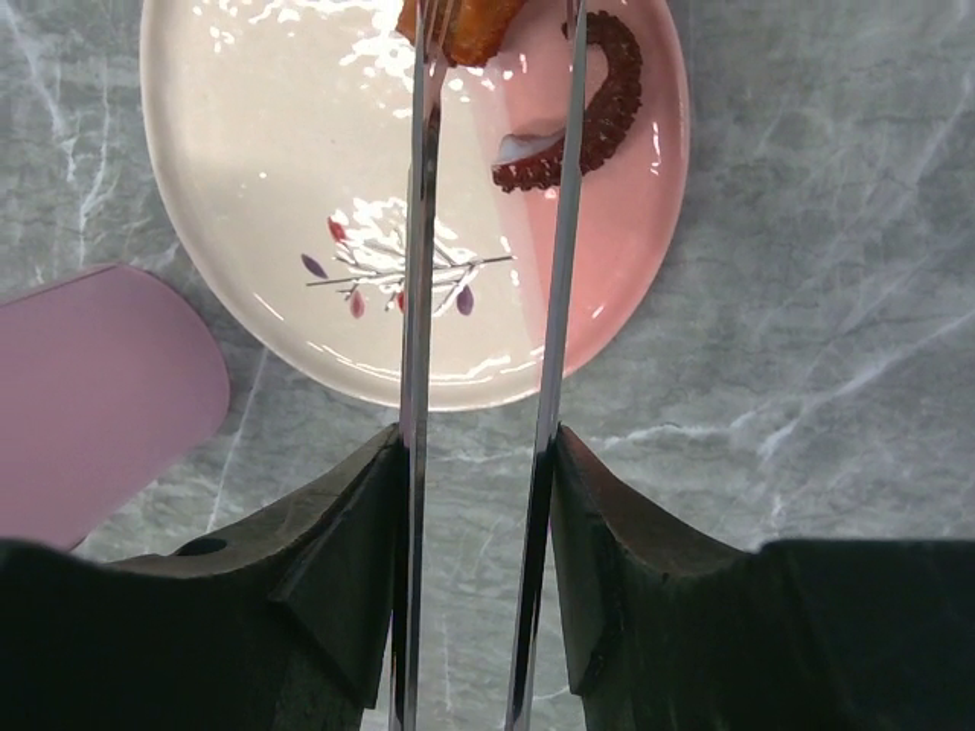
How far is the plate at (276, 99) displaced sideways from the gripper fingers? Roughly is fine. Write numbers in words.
Eighty millimetres left
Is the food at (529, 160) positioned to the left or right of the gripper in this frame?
Right
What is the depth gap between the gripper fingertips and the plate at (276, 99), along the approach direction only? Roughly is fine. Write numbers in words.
One hundred forty millimetres
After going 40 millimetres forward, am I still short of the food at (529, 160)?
Yes
